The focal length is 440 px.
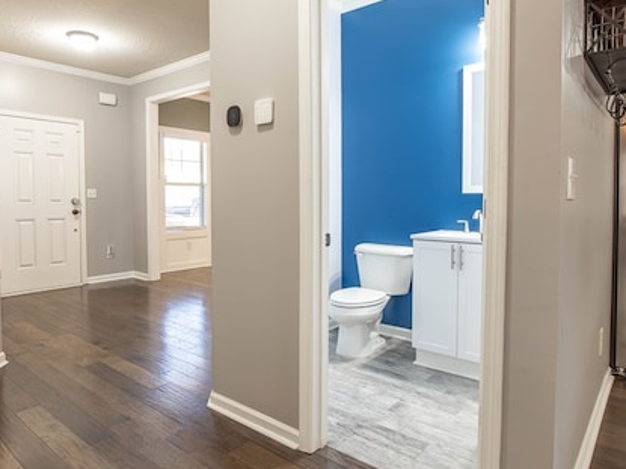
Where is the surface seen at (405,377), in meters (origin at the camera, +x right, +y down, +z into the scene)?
(0.55, 0.85, 2.69)

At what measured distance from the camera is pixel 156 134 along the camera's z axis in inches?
219

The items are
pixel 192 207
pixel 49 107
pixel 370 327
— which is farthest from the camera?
pixel 192 207

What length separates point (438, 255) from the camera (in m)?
2.76

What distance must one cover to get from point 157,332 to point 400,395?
6.67 ft

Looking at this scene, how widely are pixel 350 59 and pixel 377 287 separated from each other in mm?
1867

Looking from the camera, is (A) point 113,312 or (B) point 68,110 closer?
(A) point 113,312

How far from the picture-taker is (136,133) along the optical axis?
5.63 metres

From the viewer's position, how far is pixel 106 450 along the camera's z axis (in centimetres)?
189

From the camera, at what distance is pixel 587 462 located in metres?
1.84

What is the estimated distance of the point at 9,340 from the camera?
10.8ft

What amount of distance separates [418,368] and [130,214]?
4.44m

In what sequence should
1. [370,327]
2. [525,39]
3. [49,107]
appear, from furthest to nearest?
[49,107] → [370,327] → [525,39]

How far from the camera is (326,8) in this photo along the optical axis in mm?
1795

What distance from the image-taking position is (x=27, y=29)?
12.8 feet

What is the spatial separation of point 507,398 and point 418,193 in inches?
80.9

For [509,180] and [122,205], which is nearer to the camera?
[509,180]

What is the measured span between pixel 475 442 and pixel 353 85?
8.81 feet

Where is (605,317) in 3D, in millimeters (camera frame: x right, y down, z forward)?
(1567, 439, 2418)

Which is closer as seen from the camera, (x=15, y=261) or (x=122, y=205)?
(x=15, y=261)

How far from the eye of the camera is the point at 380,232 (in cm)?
348

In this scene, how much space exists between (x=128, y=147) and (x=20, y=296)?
2191 mm

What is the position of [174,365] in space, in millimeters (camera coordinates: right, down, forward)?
(-895, 836, 2842)
